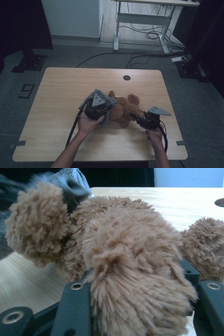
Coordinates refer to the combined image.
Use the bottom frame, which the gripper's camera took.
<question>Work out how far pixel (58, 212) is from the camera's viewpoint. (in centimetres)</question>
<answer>Roughly 12.8 centimetres</answer>
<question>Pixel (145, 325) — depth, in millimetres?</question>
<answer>Roughly 61 millimetres</answer>
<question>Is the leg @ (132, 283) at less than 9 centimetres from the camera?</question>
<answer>Yes</answer>
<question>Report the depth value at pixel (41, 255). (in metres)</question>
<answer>Roughly 0.139 metres</answer>
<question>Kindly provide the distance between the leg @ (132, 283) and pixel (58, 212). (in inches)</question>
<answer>Roughly 3.6 inches</answer>
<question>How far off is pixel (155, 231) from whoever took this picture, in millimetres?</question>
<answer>Roughly 79 millimetres</answer>
